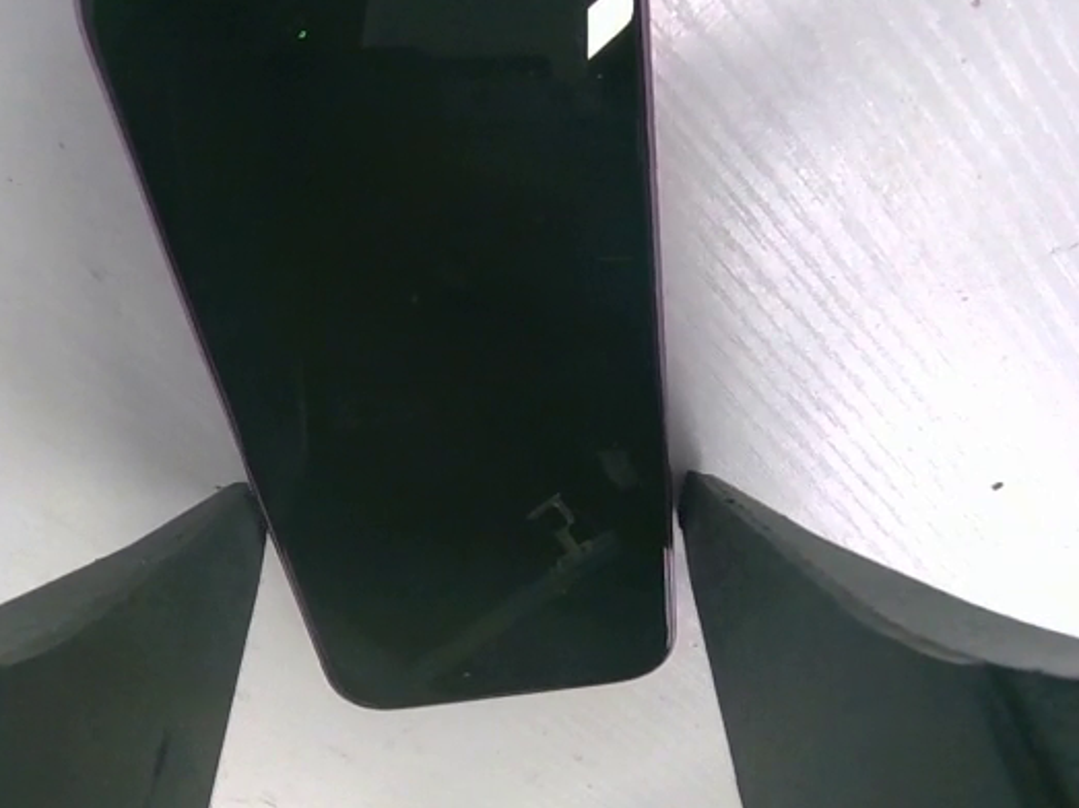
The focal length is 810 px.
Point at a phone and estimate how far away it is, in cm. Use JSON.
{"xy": [380, 89], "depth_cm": 10.5}
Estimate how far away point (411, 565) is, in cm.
14.7
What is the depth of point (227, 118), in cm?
10.6
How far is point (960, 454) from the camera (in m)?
0.15
